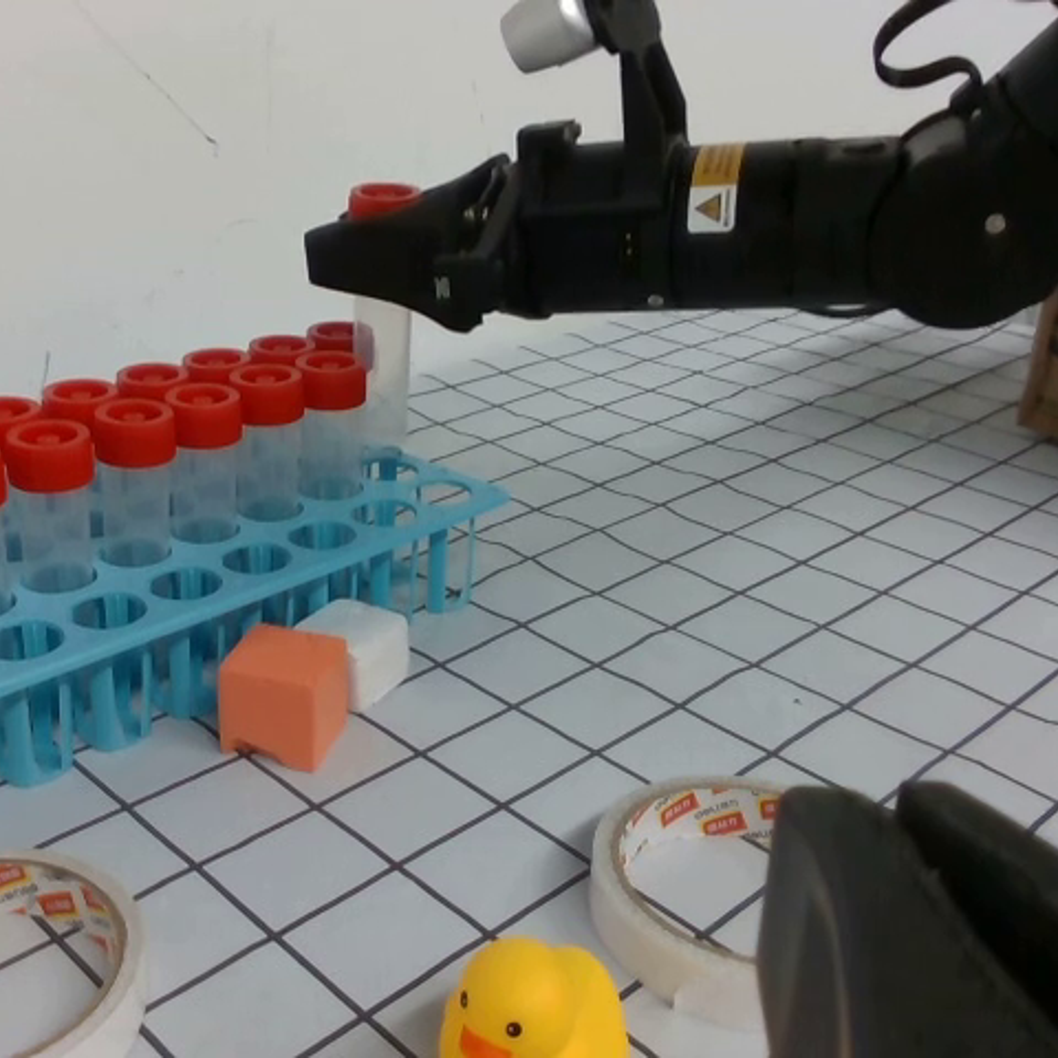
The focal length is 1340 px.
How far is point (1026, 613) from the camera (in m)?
0.593
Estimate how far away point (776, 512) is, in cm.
69.5
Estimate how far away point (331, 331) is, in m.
0.581
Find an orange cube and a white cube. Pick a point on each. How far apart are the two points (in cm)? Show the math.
Orange cube: pixel (285, 684), depth ≈ 46.7 cm
White cube: pixel (378, 633), depth ≈ 51.0 cm
Difference across the image ≈ 3.6 cm
Depth difference = 51.0 - 46.7 = 4.3 cm
Distance = sqrt(difference across the image^2 + depth difference^2) = sqrt(3.6^2 + 4.3^2) = 5.6 cm
